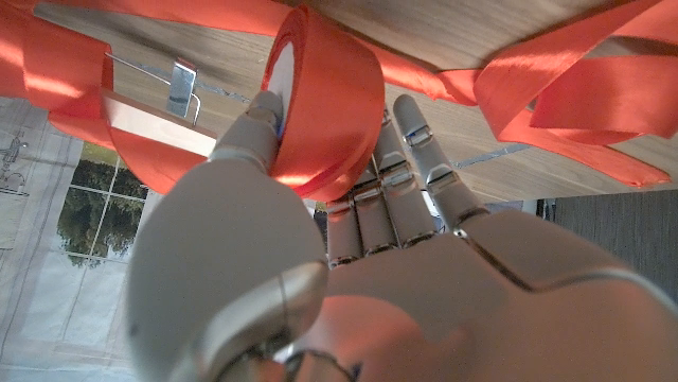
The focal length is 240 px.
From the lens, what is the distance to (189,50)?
10.15 inches

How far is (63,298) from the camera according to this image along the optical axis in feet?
1.610

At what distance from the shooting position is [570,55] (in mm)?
135

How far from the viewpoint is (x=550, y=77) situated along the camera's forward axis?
0.476 feet

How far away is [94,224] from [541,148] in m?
0.808

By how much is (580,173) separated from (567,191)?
3.52 inches

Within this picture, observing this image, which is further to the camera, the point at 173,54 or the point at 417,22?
the point at 173,54

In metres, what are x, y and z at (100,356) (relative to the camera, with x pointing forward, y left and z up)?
(0.492, 0.487, -0.304)

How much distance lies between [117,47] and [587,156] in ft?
1.880

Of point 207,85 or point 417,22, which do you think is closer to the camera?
point 417,22

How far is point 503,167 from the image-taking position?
0.364 m

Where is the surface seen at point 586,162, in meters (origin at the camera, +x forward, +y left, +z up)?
(0.290, -0.311, 0.039)

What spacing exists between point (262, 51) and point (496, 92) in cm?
21.0

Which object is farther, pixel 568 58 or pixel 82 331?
pixel 82 331

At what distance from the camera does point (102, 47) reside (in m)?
0.187

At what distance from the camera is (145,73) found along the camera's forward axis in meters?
0.335

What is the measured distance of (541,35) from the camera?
0.506ft
